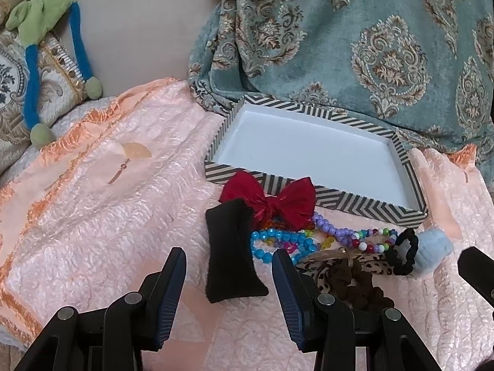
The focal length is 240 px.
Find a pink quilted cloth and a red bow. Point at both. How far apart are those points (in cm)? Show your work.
Pink quilted cloth: pixel (94, 217), depth ≈ 24.4 cm
Red bow: pixel (295, 203), depth ≈ 25.4 cm
Offset across the image ≈ 23.2 cm
Depth offset = 25.4 − 24.4 = 1.0 cm
Total distance = √(offset across the image² + depth offset²) = √(23.2² + 1.0²) = 23.2 cm
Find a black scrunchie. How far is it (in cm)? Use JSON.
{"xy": [409, 234], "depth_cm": 20.6}
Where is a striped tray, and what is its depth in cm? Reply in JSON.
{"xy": [216, 172], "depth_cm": 30.7}
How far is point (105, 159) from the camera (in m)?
0.363
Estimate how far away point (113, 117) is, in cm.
47.8
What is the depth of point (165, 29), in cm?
49.4
